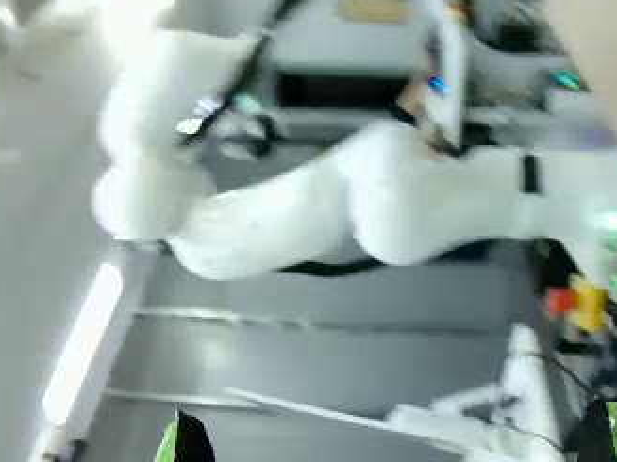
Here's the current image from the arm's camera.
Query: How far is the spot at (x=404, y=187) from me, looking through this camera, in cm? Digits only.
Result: 76.9
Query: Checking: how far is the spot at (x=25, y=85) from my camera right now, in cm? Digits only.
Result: 280.8
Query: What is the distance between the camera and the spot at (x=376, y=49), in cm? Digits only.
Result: 563.4
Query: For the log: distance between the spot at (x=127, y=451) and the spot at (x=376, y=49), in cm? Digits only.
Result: 381.0
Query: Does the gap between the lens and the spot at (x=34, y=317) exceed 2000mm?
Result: Yes
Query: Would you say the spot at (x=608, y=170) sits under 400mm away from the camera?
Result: No
